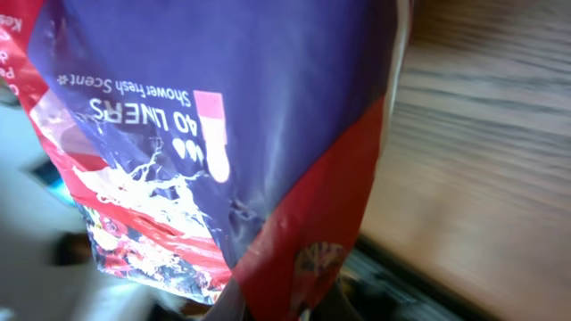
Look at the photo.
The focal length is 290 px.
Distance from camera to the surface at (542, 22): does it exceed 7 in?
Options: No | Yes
No
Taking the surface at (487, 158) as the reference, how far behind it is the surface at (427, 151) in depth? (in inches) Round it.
1 in
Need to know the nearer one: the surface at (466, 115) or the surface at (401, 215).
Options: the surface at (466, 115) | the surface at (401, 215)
the surface at (466, 115)
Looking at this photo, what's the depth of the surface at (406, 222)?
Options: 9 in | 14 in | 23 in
9 in
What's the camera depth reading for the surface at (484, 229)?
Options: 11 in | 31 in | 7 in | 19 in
7 in
